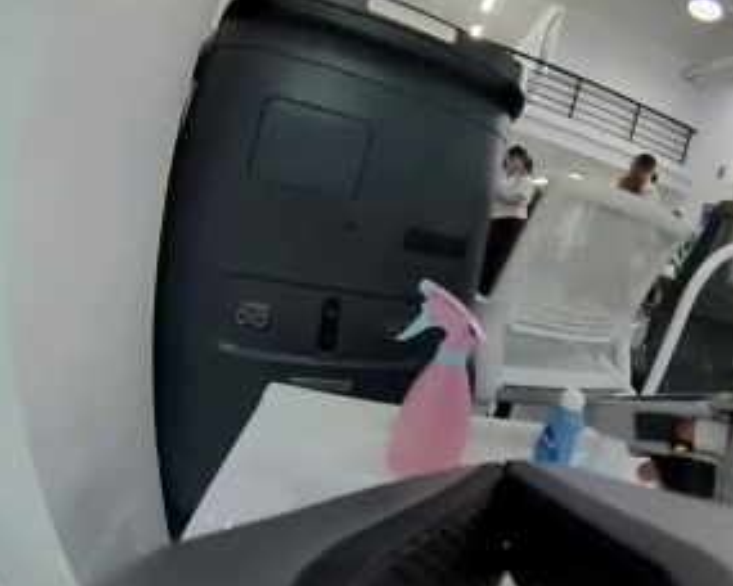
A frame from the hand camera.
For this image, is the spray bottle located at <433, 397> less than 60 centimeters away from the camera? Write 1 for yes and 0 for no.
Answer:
1
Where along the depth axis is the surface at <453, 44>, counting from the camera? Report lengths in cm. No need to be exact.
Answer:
47
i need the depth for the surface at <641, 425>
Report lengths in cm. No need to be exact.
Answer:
20
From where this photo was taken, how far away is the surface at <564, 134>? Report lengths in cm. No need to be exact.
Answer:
521
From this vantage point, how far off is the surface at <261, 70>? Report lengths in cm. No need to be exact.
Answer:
52
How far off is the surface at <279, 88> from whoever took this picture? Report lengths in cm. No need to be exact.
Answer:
52
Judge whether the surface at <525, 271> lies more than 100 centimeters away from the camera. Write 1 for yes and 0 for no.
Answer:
0
